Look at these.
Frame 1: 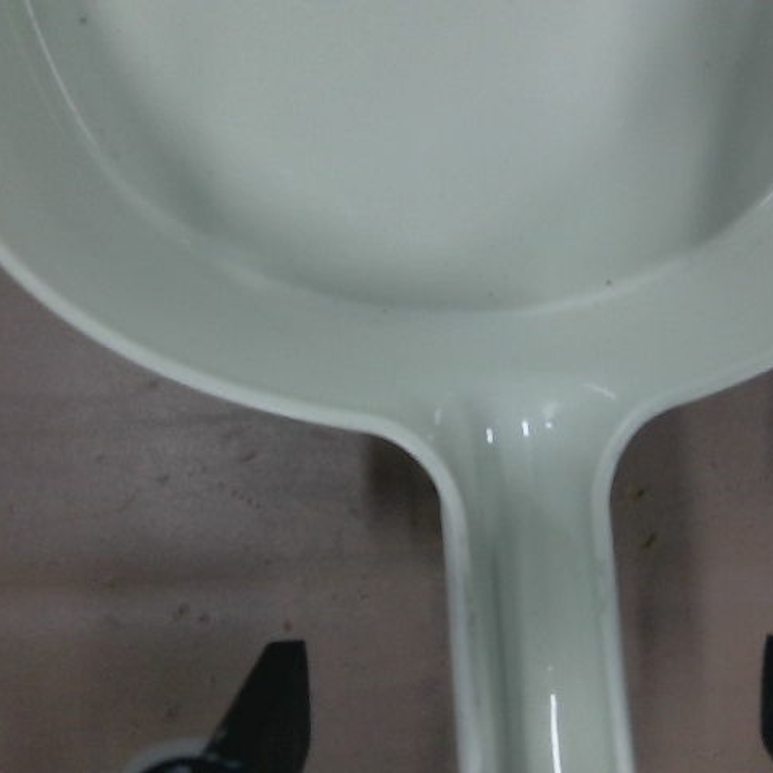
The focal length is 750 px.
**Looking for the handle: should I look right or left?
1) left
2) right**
2) right

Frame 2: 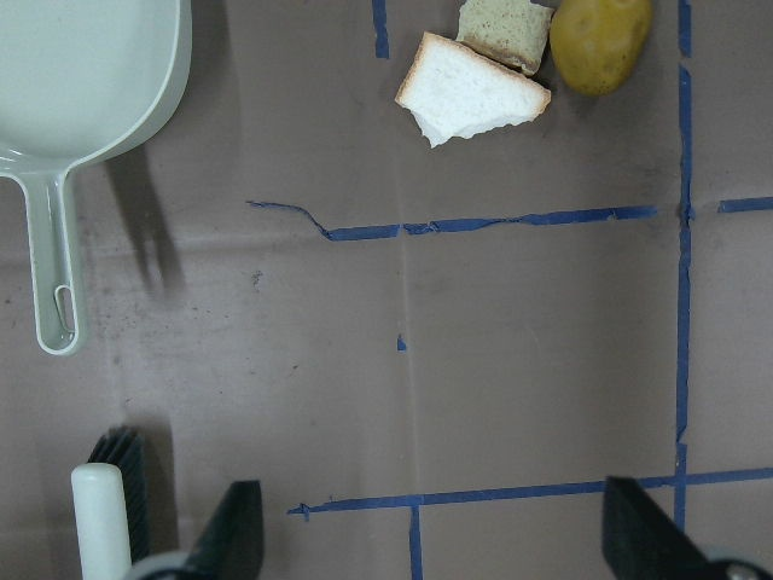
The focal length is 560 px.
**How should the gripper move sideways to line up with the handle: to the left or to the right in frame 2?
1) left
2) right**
1) left

